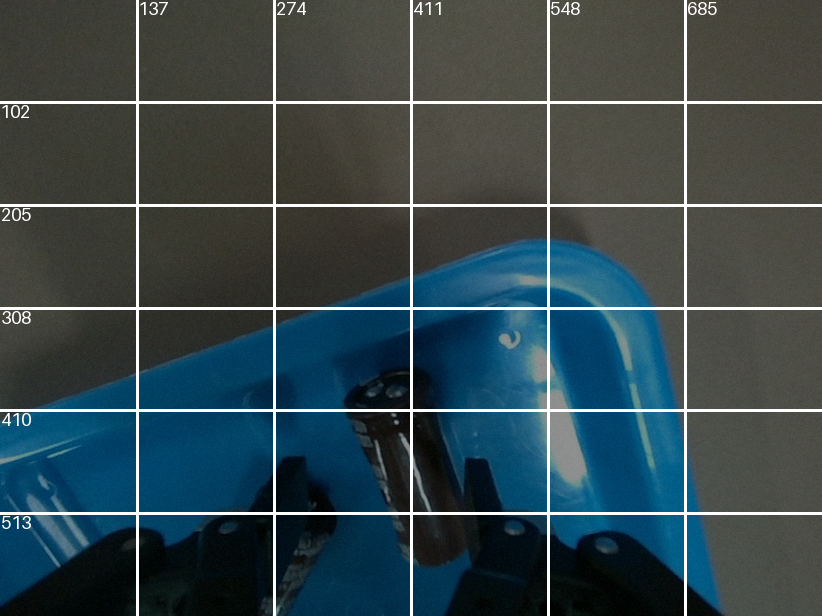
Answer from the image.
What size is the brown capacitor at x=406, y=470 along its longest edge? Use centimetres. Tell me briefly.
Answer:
It measures roughly 6.5cm.
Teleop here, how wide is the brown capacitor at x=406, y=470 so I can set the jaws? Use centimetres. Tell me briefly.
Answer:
2.4cm
